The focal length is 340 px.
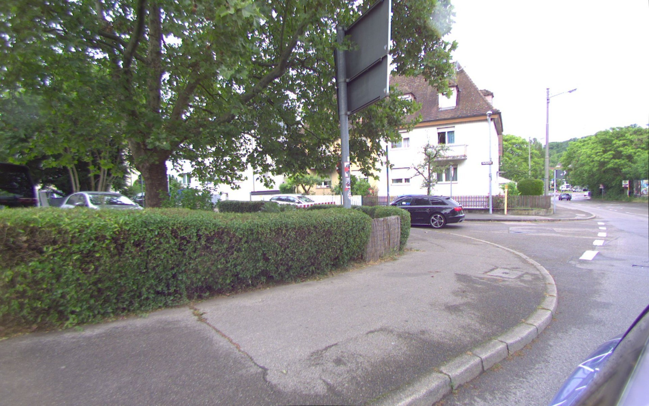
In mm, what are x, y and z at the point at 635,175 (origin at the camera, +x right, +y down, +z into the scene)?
(52188, -3752, 55519)

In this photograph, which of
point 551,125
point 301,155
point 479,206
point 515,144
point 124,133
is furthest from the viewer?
point 515,144

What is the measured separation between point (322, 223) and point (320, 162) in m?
6.06

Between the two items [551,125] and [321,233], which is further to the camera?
[551,125]

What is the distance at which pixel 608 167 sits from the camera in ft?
182

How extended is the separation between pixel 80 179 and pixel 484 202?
26929mm

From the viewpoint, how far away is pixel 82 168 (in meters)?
21.6

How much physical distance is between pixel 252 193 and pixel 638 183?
6198 cm

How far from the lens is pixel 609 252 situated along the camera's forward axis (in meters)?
8.69

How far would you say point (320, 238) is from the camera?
208 inches

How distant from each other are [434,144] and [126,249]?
22173mm

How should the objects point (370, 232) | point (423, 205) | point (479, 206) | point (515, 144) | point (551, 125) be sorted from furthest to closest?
point (515, 144) → point (551, 125) → point (479, 206) → point (423, 205) → point (370, 232)

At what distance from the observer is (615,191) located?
6371 cm

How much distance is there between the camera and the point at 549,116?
28142mm

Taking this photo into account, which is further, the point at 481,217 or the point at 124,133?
the point at 481,217

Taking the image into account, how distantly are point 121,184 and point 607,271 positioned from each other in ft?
78.0

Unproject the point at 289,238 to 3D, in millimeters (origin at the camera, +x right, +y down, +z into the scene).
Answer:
(-442, 547, 4870)

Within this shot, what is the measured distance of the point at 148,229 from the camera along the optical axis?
3.57 meters

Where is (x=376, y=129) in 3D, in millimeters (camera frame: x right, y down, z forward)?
(1479, -1782, 8879)

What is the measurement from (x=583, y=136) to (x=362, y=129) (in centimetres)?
8238

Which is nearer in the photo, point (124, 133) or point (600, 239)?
point (124, 133)

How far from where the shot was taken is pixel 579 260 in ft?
25.8

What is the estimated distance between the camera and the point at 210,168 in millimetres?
14566
